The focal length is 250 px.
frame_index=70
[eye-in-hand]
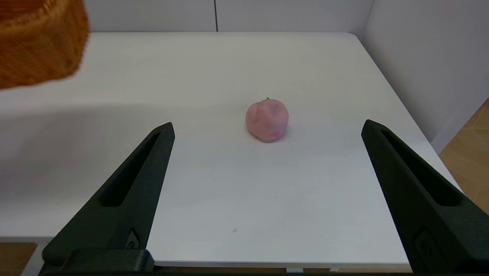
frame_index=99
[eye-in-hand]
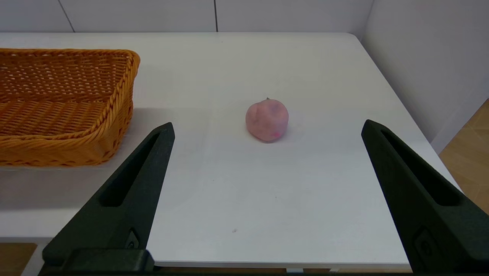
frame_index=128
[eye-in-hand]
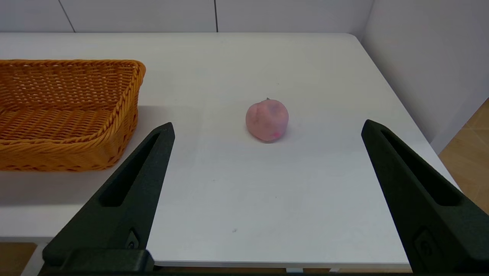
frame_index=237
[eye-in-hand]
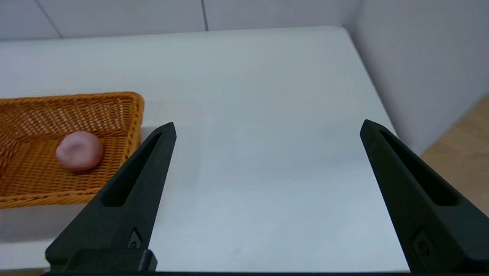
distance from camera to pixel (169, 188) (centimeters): 42.7
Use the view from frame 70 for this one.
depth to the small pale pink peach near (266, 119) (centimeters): 36.4
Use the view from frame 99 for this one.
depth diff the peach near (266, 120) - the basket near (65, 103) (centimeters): -8.3
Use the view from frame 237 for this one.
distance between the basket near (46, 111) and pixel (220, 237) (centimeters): 38.6
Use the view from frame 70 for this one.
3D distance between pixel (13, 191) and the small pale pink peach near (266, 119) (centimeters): 36.6
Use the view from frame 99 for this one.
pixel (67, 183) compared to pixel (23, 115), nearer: pixel (67, 183)
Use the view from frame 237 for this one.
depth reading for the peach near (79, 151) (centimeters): 41.9
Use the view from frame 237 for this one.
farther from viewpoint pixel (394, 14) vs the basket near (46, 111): pixel (394, 14)
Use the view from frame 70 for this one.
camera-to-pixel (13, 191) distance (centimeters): 34.0
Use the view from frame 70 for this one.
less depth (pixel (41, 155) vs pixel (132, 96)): pixel (41, 155)
